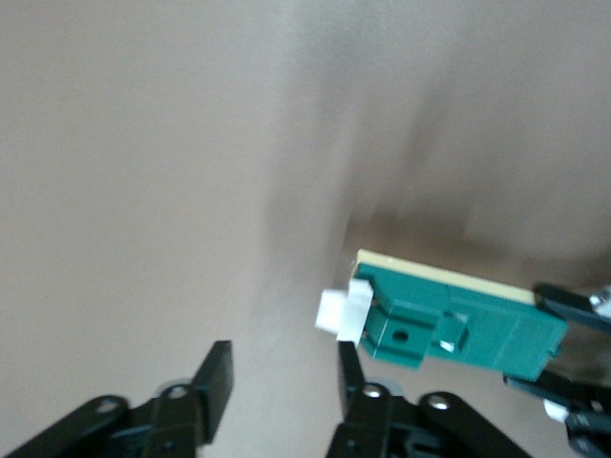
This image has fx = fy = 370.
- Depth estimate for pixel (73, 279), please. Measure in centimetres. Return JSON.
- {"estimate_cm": 27.2}
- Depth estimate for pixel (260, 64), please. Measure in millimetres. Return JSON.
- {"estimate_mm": 194}
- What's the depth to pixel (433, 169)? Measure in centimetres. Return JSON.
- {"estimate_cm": 20.1}
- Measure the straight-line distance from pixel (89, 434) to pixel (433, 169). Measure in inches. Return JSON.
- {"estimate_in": 7.3}
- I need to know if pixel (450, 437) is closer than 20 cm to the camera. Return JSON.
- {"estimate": true}
